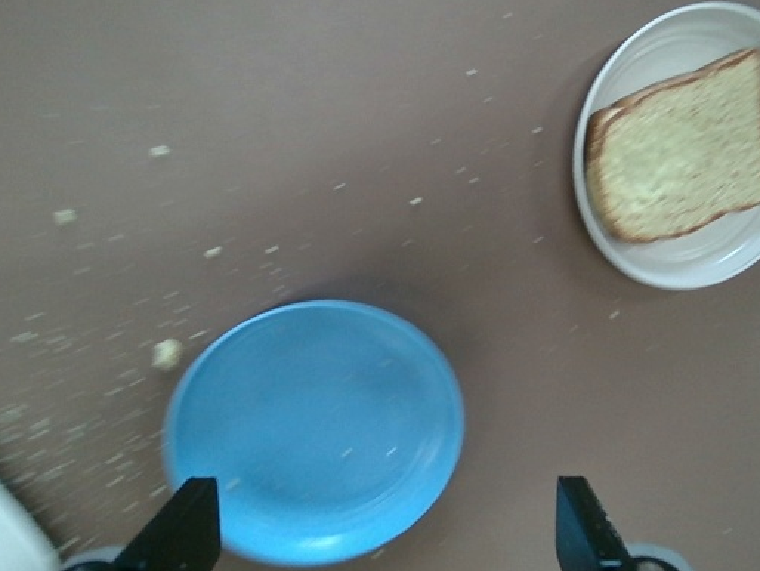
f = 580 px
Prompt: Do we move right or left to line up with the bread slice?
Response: Right.

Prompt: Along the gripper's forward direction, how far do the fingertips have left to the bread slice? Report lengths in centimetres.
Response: 25.2 cm.

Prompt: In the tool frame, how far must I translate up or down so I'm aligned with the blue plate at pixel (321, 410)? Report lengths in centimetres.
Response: Down 5.6 cm.

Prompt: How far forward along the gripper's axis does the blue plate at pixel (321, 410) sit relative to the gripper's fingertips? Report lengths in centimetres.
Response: 23.7 cm.

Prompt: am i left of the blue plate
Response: No.

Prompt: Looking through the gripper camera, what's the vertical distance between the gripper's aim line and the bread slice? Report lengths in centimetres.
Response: Up 12.8 cm.

